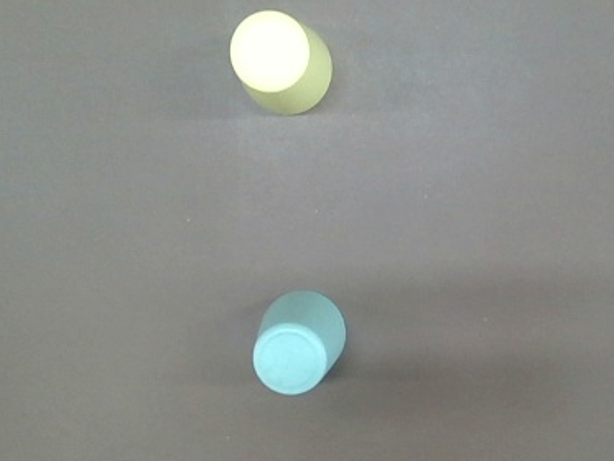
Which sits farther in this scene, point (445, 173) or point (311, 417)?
point (311, 417)

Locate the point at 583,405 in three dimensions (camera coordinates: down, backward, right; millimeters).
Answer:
(155, -535, 244)

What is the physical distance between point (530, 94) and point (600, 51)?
0.066 metres

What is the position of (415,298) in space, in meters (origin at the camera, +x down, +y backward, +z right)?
(0.060, -0.546, 0.095)

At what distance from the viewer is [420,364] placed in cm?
55.1

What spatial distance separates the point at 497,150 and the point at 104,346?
0.387m

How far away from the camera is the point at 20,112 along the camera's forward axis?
576 mm

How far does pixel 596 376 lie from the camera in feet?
1.743

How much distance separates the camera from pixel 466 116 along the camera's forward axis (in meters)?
0.527

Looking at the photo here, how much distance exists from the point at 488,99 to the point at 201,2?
0.824 ft

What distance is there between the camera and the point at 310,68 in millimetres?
473

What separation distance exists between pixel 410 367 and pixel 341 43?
284 millimetres

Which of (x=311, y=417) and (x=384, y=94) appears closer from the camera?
(x=384, y=94)

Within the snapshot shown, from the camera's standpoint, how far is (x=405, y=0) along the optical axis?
0.525 m

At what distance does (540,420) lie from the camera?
54.1cm

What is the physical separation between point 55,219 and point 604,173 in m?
0.475

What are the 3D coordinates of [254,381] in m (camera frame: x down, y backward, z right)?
(0.135, -0.572, -0.046)

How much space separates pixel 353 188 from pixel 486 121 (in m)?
0.125

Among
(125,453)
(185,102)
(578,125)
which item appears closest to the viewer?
(578,125)

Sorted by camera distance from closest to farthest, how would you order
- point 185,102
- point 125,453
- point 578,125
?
point 578,125 < point 185,102 < point 125,453

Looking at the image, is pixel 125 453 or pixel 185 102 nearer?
pixel 185 102

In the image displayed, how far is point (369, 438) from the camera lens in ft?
1.849

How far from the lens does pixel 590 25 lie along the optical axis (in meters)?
0.507
